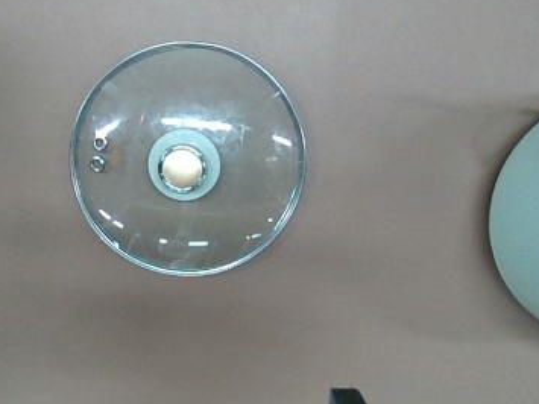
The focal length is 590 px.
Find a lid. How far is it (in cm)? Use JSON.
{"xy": [187, 142], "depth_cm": 56.6}
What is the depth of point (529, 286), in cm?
52.8
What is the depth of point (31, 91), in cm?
60.0
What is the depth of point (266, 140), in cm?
59.8
